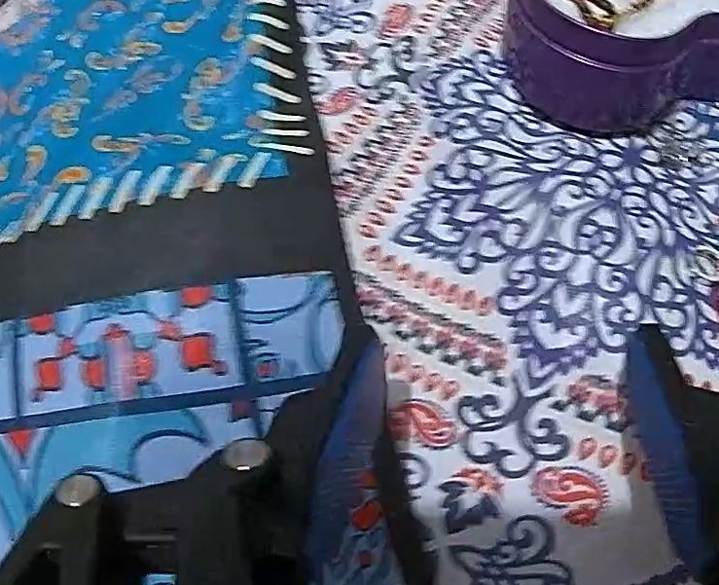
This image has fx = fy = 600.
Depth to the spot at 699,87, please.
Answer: Approximately 16.1 cm.
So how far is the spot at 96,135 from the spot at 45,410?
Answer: I get 9.5 cm.
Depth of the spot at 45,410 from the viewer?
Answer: Close to 14.2 cm.
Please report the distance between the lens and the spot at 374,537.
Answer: Maybe 13.2 cm.
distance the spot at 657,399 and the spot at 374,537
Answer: About 7.4 cm, straight-line.
